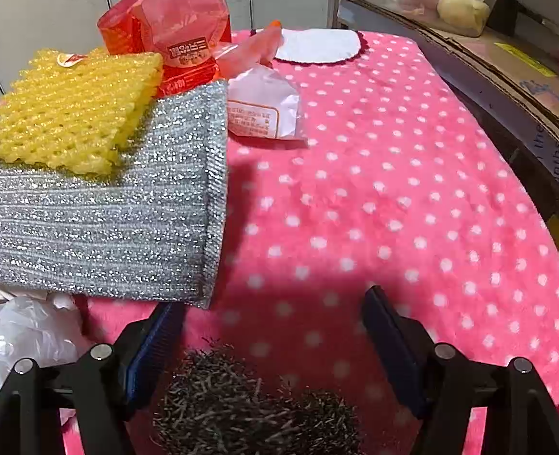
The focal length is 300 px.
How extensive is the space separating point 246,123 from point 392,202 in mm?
91

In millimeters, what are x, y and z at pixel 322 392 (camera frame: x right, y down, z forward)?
(15, 58, 92)

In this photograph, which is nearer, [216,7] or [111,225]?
[111,225]

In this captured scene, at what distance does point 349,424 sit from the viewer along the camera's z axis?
3.00 inches

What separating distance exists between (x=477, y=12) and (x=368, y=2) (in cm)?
14.6

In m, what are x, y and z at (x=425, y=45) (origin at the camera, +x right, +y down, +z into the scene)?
(0.166, -0.202, 0.258)

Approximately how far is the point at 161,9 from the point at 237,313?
151 millimetres

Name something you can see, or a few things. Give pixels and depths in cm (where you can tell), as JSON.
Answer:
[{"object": "dark scouring ball", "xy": [263, 426]}, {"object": "red bag", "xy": [171, 25], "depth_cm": 12.0}, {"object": "silver cloth", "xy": [99, 219], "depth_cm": 8.9}]

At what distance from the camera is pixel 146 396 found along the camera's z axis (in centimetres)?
6.9

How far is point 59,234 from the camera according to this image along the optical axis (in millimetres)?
85

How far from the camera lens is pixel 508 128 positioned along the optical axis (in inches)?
8.46

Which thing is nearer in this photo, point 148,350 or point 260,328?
point 148,350

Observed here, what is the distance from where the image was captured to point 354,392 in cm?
9.9

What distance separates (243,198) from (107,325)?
3.66 inches

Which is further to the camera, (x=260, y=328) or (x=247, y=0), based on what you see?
(x=247, y=0)

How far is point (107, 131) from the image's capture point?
8.6 cm

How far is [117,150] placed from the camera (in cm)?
8.9

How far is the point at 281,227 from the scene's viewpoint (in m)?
0.143
